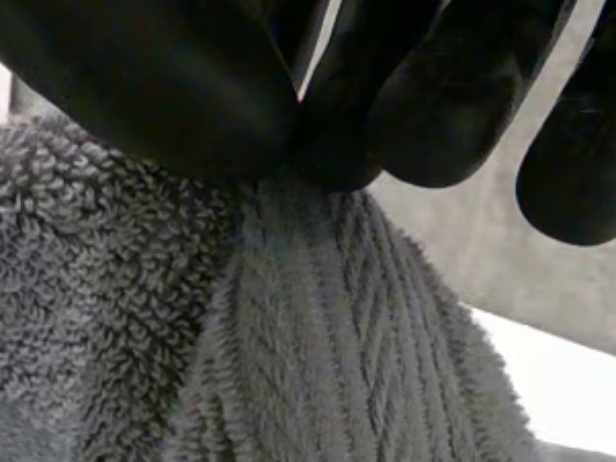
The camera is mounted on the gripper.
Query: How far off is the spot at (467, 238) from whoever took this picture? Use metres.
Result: 0.699 m.
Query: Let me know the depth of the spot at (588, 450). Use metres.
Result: 0.446 m.
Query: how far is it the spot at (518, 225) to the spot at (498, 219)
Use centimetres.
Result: 1.8 cm.
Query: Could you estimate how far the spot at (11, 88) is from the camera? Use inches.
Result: 37.1 in.
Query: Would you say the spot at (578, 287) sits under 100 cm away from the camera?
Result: Yes.
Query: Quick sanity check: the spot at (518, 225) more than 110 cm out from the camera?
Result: No.
